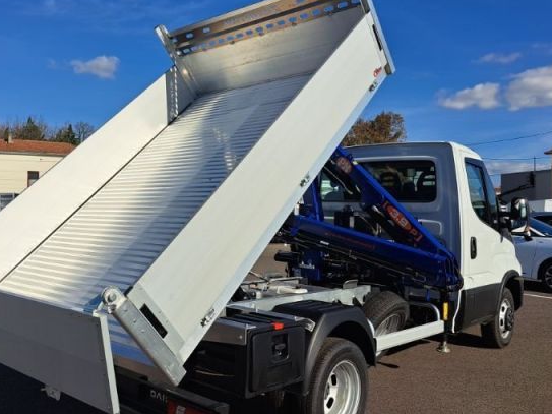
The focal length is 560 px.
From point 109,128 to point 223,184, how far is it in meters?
2.14

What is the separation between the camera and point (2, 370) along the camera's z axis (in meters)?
5.71

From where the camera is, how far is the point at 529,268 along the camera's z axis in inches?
502

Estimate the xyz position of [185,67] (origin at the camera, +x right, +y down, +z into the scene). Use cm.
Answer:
(-88, -136, 542)

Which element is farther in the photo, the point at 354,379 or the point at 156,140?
the point at 156,140

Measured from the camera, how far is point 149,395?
10.2 feet

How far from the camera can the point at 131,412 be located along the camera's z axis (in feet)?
10.1

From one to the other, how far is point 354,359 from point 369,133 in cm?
4191

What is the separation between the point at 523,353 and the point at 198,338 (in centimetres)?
557

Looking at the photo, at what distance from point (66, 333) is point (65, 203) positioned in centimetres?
200

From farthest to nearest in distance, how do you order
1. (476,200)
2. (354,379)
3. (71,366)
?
(476,200)
(354,379)
(71,366)

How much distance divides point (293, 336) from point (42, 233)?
87.3 inches

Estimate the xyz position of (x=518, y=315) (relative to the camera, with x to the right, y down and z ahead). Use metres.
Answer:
(4.03, 1.81, 9.62)

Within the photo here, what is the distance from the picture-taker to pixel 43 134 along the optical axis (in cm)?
7619

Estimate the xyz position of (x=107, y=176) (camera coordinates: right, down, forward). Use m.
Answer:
(-1.45, -0.26, 4.74)

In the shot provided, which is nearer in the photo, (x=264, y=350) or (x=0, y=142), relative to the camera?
(x=264, y=350)

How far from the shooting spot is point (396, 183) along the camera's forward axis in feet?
21.5

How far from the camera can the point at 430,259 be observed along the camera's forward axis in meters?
5.55

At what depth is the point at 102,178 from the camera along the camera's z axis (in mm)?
4707

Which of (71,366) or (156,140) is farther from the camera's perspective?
(156,140)

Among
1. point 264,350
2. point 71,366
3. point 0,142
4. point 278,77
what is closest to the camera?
point 71,366

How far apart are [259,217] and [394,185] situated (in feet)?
12.1

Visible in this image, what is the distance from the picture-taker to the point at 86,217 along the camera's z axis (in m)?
4.35
